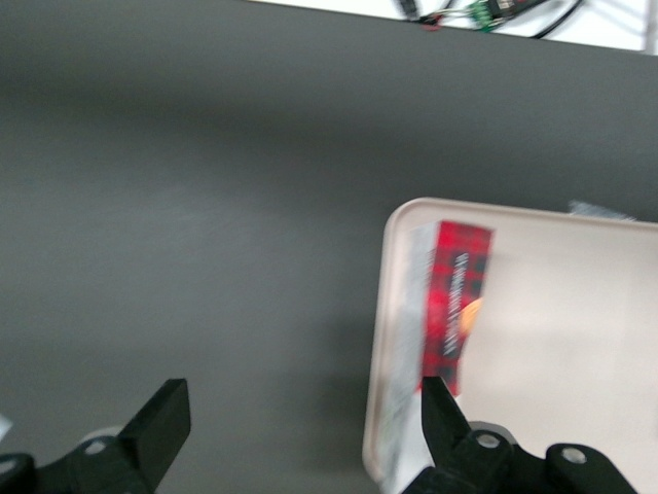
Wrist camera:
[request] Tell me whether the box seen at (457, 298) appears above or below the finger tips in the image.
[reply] Above.
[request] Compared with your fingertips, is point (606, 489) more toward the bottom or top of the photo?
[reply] Bottom.
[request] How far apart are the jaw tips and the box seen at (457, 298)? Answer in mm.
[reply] 137 millimetres.
